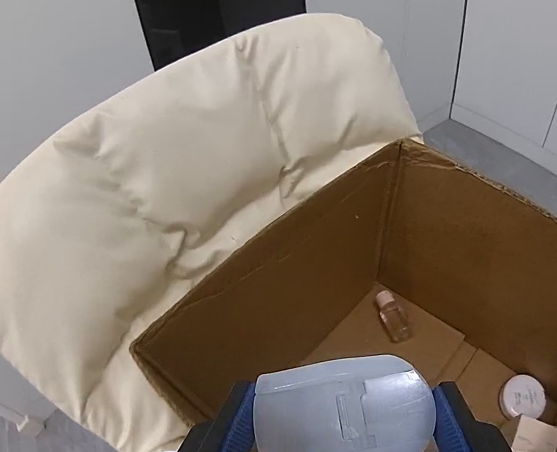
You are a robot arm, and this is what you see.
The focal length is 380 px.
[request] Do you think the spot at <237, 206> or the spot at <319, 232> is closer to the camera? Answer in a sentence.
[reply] When the spot at <237, 206> and the spot at <319, 232> are compared by distance to the camera, the closer is the spot at <319, 232>.
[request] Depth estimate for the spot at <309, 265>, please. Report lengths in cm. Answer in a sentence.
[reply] The z-distance from the camera to the spot at <309, 265> is 32.2 cm.
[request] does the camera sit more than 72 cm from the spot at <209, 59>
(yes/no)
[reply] no
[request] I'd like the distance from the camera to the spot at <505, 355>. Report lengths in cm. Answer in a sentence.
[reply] Seen from the camera, the spot at <505, 355> lies at a depth of 35.4 cm.
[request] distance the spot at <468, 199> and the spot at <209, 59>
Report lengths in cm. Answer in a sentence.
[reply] The straight-line distance between the spot at <468, 199> and the spot at <209, 59> is 28.0 cm.
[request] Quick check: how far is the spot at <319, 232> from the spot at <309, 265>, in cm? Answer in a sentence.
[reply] The spot at <319, 232> and the spot at <309, 265> are 3.2 cm apart.
